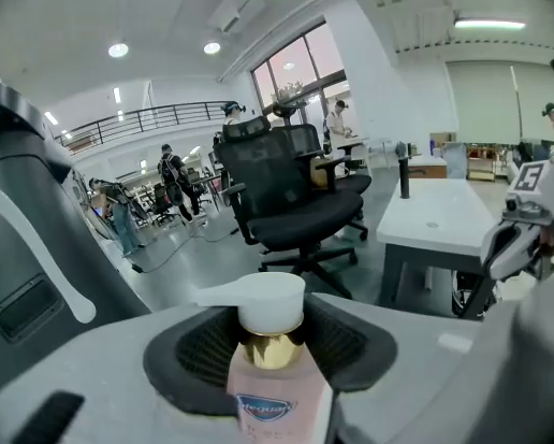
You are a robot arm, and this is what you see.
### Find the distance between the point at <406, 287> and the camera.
Around 59.7cm.

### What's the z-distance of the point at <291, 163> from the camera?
The camera is 111.2cm from the point at <291, 163>.

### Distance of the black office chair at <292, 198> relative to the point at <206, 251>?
About 124.4cm, straight-line.

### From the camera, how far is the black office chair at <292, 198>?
Looks like 109.9cm.

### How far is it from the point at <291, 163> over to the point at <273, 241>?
~72.9cm

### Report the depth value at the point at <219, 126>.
I'd estimate 516.2cm.

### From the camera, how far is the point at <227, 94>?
Close to 514.2cm.

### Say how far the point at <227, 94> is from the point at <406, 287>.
~741.9cm

